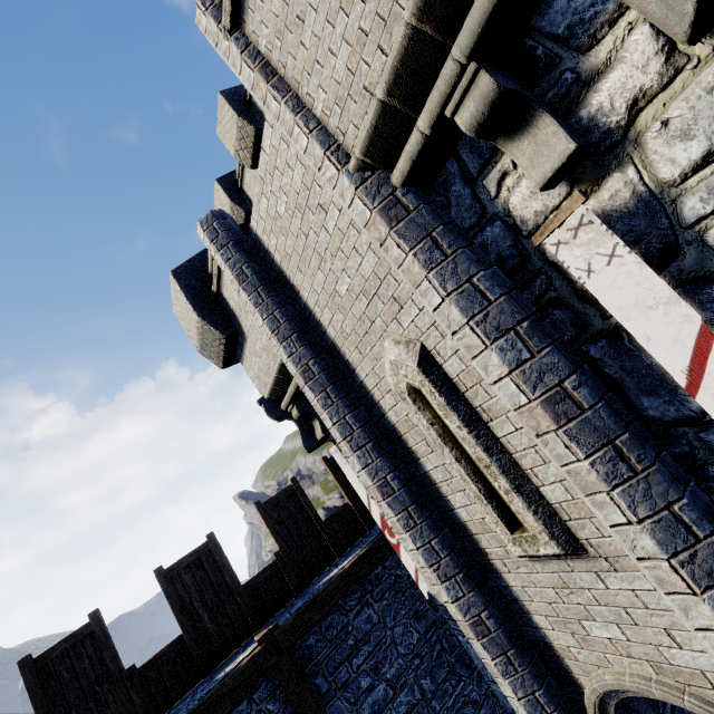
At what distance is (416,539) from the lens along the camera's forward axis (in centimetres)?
466

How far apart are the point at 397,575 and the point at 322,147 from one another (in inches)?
302

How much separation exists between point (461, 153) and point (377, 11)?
3.58 feet

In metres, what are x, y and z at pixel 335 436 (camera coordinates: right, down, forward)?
(-0.32, 1.16, 5.20)

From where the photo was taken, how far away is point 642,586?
3.05m

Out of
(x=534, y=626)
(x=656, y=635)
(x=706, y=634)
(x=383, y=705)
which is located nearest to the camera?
(x=706, y=634)

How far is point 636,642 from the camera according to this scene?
3.31m

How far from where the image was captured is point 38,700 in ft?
18.0

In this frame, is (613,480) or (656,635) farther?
(656,635)

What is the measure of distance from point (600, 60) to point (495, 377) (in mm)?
2001

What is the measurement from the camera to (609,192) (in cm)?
225

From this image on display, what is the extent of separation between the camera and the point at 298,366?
533 cm

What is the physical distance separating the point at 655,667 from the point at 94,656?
7.90 m

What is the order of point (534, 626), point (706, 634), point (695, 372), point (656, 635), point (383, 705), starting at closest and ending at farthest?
point (695, 372) → point (706, 634) → point (656, 635) → point (534, 626) → point (383, 705)

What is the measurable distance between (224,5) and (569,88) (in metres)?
3.28

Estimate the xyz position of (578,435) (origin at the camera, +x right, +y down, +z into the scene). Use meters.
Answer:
(1.51, 0.54, 2.44)

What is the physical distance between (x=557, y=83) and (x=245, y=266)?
15.2 ft

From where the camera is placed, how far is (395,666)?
21.4 ft

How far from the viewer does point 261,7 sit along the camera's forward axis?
10.5 ft

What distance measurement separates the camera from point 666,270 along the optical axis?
2.18 meters

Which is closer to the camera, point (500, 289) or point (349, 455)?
point (500, 289)

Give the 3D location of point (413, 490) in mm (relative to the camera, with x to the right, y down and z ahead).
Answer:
(761, 1802, 4824)
